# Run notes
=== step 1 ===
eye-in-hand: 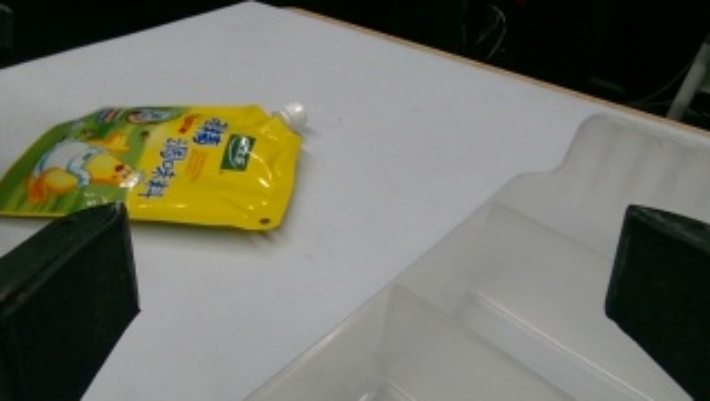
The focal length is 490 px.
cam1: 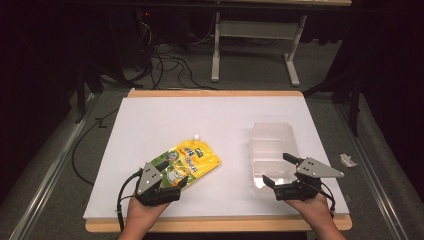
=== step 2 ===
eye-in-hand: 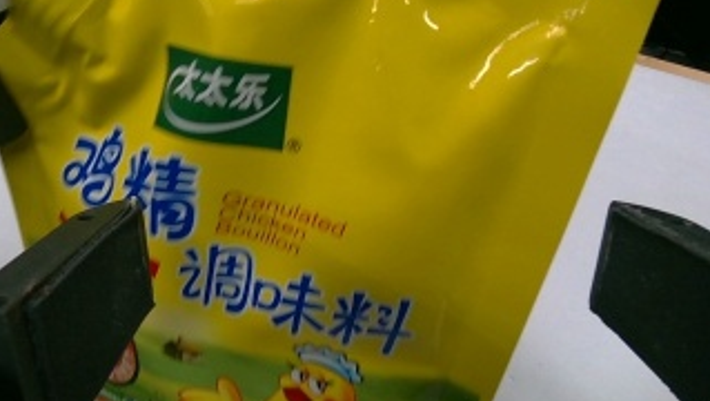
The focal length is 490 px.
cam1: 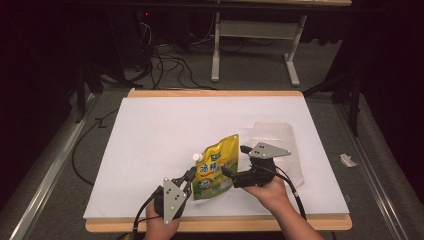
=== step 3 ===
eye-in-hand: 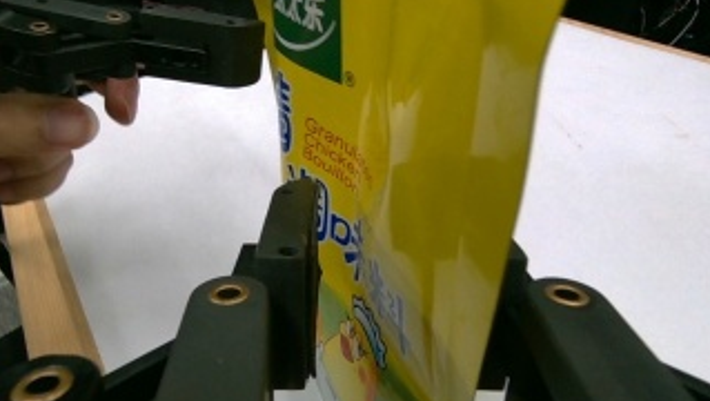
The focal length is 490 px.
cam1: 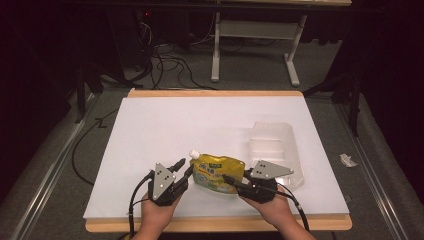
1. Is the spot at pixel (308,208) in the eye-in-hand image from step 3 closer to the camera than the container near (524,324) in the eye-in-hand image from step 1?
yes
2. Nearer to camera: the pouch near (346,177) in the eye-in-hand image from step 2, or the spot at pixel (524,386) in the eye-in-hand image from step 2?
the pouch near (346,177) in the eye-in-hand image from step 2
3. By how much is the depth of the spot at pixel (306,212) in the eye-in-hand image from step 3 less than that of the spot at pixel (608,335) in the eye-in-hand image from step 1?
13.7 cm
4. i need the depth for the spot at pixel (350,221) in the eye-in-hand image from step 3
9.9 cm
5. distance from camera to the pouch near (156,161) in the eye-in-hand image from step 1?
32.8 cm
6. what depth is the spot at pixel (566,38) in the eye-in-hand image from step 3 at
47.4 cm
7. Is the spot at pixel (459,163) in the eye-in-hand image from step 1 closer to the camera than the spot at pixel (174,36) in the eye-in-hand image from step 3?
no
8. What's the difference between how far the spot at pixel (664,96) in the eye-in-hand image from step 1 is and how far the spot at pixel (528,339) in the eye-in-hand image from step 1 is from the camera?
133.9 cm
